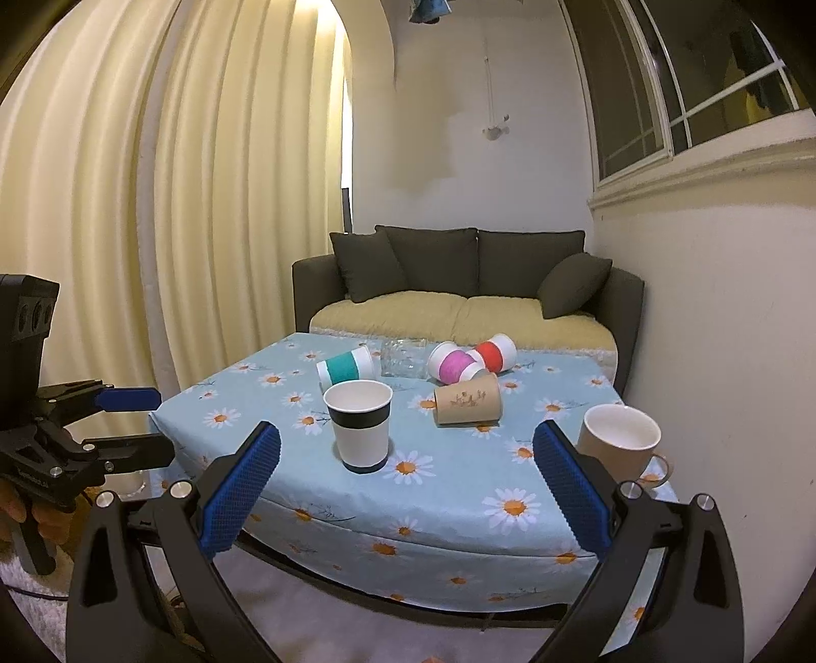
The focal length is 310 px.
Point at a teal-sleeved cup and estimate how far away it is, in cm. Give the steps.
Pixel: (355, 364)
Edges: (319, 375), (373, 361)
Size in the image = √((373 − 319)² + (375 − 361)²) = 56 px
True size ≈ 9.4 cm
Distance from the camera = focal length × true size ÷ size in the image = 310 × 9.4 ÷ 56 = 52.0 cm
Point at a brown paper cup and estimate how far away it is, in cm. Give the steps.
Pixel: (472, 401)
Edges: (436, 403), (500, 396)
Size in the image = √((500 − 436)² + (403 − 396)²) = 64 px
True size ≈ 8.7 cm
Distance from the camera = focal length × true size ÷ size in the image = 310 × 8.7 ÷ 64 = 42.1 cm
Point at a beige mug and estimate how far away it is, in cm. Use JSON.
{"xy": [621, 436], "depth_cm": 29.3}
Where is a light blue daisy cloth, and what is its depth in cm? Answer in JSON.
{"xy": [460, 523], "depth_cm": 27.0}
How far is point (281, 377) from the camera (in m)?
0.587
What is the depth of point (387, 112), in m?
1.532
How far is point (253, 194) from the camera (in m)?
1.139
